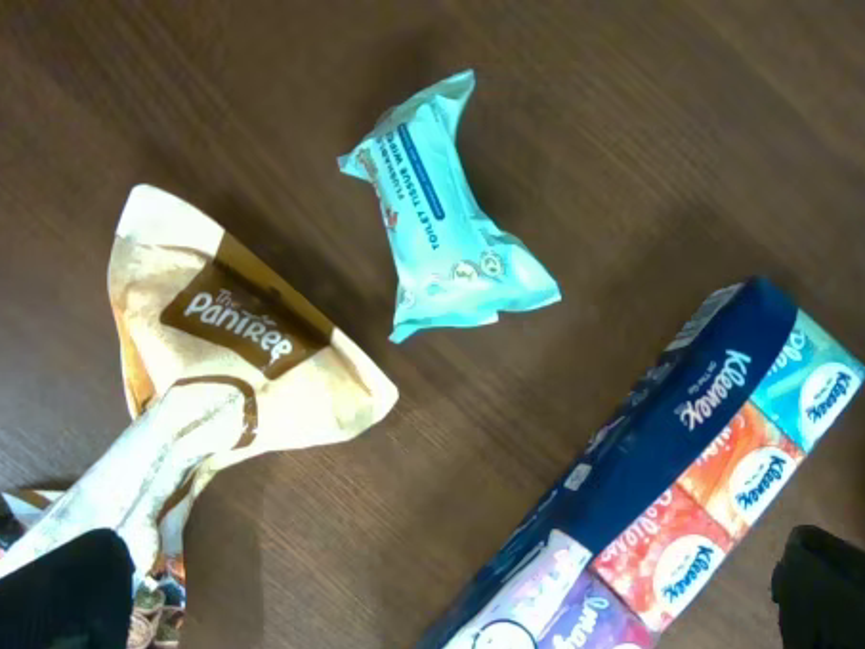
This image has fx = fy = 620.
Placing cropped thumbnails of the teal packet at pixel (470, 275) and the snack pouch at pixel (251, 380) side by side in their original left-to-right order, which would be at the left end, the snack pouch at pixel (251, 380) or the teal packet at pixel (470, 275)? Answer in JSON. Answer: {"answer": "the snack pouch"}
If a robot used the snack pouch at pixel (251, 380)'s position as its estimate of where the multicolour tissue pack at pixel (606, 562) is, which way would that estimate be off in the image, left or right? Answer in JSON. Answer: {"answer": "left"}
Excluding the object nearer the left edge of the view, which one remains, the multicolour tissue pack at pixel (606, 562) or the teal packet at pixel (470, 275)? Answer in JSON. Answer: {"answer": "the multicolour tissue pack"}
Moving your eyes downward from the top of the picture, which do you hit first: the snack pouch at pixel (251, 380) or the multicolour tissue pack at pixel (606, 562)? Answer in JSON. Answer: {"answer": "the snack pouch"}
If you swept your eyes up from the bottom edge of the picture, which of the snack pouch at pixel (251, 380) or the teal packet at pixel (470, 275) would you come to first? Answer in JSON. Answer: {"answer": "the snack pouch"}
